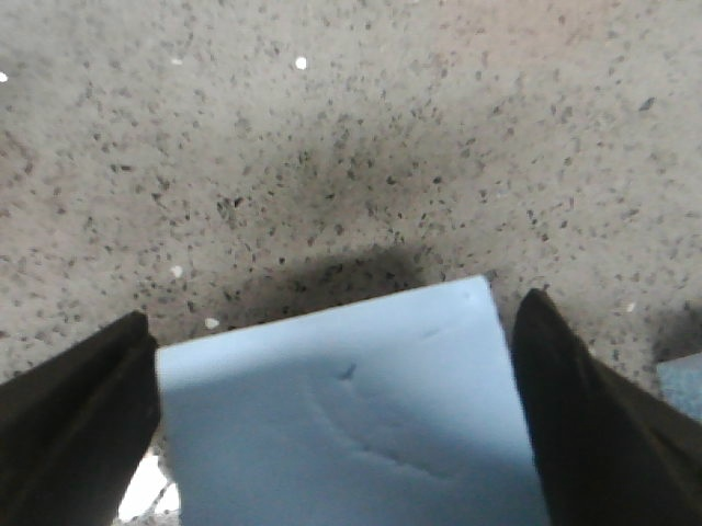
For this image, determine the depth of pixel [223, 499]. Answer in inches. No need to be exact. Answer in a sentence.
Pixel [223, 499] sits 3 in from the camera.

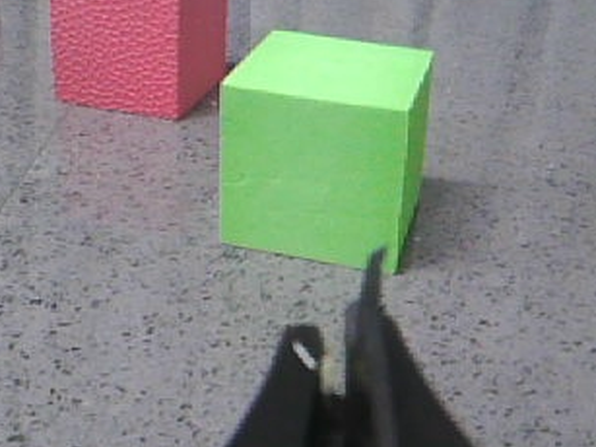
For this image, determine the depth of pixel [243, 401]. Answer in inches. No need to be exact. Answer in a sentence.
Pixel [243, 401] sits 10 in from the camera.

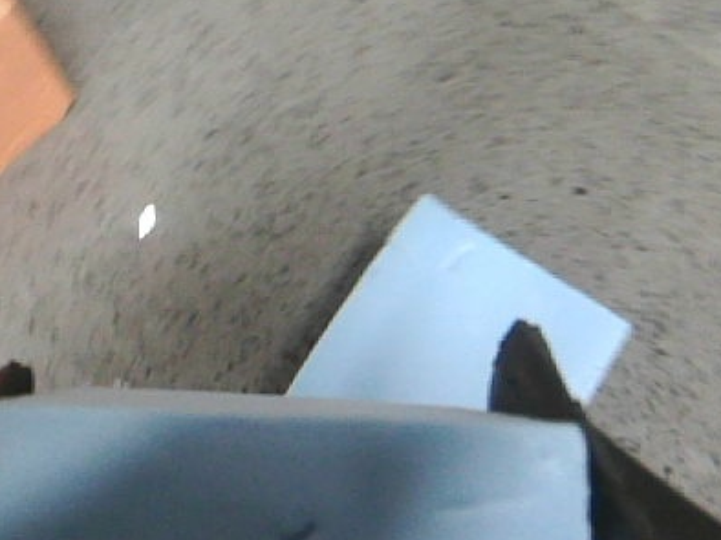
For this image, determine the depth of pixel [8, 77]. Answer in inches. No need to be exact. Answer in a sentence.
Pixel [8, 77] sits 10 in from the camera.

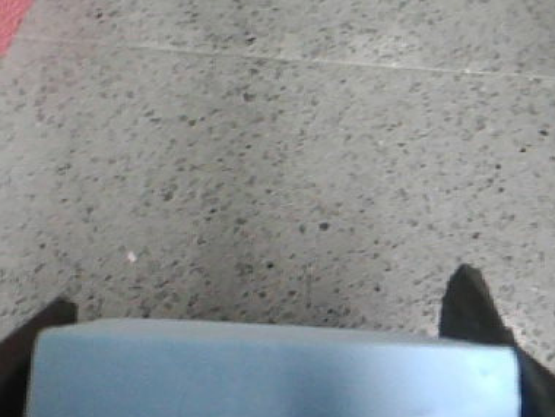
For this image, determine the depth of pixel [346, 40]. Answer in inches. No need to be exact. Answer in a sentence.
Pixel [346, 40] sits 11 in from the camera.

